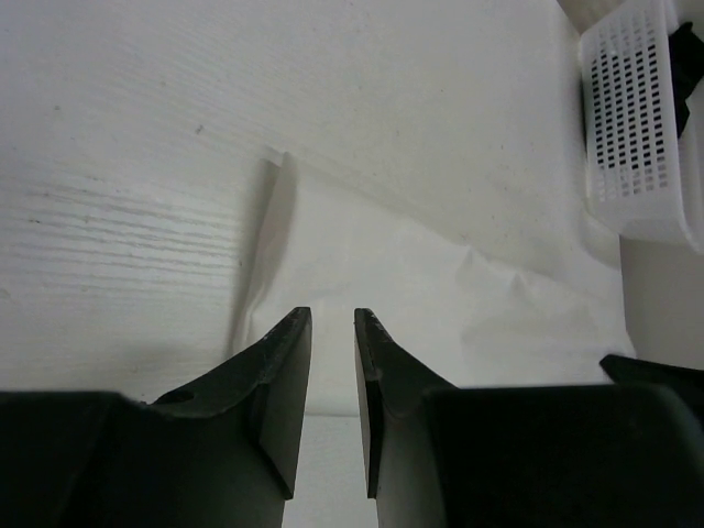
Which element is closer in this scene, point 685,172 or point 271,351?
point 271,351

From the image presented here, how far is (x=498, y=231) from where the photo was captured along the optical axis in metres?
0.387

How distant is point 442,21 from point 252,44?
0.677 ft

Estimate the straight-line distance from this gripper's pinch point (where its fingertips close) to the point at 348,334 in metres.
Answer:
0.099

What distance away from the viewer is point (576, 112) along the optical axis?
58.4 cm

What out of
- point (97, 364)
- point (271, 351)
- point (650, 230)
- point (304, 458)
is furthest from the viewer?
point (650, 230)

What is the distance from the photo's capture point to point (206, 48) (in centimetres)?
19.9

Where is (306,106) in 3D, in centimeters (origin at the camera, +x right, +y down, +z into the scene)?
(-2.1, -9.2, 23.9)

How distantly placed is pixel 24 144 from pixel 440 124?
0.273 m

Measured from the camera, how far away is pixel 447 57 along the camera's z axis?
13.85 inches

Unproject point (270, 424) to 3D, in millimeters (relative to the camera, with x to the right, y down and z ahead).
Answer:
(-15, 32, 88)

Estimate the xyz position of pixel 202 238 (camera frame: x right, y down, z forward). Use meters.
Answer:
(-0.063, -0.014, 0.190)

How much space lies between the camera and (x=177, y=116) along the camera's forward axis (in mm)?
187

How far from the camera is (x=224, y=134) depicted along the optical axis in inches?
7.96

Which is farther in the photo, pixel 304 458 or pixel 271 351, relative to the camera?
pixel 304 458

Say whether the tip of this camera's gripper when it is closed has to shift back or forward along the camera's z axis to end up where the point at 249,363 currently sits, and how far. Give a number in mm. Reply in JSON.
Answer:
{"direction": "back", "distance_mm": 56}

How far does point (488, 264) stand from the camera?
0.368 metres

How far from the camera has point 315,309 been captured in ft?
0.759

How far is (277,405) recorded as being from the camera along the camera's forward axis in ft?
0.319

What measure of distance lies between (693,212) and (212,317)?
781 mm

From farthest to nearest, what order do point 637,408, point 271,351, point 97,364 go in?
1. point 97,364
2. point 271,351
3. point 637,408

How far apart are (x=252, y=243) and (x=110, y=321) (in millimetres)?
72

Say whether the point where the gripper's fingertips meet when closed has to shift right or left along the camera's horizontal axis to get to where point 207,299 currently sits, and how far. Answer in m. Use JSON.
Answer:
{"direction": "left", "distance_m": 0.055}

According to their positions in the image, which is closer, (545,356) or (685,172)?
(545,356)

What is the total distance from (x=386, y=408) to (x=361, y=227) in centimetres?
20.1

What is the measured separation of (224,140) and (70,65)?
0.213ft

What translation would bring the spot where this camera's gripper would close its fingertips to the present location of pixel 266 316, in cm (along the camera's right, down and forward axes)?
(-3.3, 0.6, 6.0)
